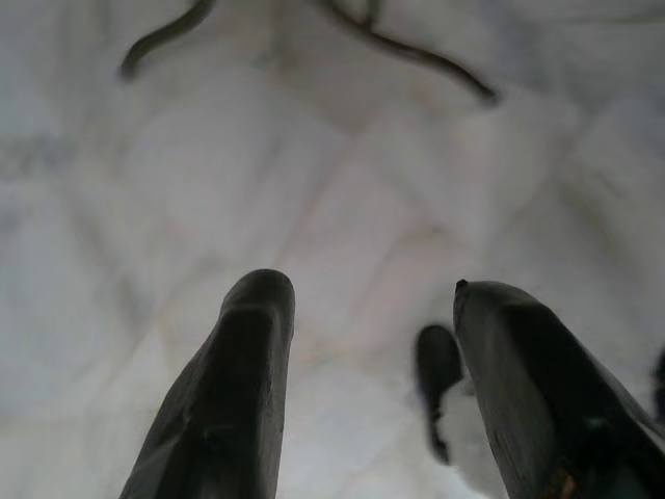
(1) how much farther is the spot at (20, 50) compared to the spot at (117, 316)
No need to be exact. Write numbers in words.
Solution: one hundred twenty-seven millimetres
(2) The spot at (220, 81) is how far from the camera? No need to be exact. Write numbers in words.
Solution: eight hundred fifty-one millimetres
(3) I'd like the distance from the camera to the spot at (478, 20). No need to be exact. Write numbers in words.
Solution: eight hundred thirty-eight millimetres
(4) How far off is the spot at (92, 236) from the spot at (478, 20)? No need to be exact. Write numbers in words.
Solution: eight hundred sixty-four millimetres
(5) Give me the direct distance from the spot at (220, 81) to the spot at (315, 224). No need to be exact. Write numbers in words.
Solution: three hundred sixty-four millimetres
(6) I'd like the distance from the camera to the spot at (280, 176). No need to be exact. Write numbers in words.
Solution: eight hundred three millimetres
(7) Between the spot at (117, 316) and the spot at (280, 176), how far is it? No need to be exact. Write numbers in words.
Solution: three hundred ninety-three millimetres
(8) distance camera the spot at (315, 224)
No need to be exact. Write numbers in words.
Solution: seven hundred fifty-four millimetres
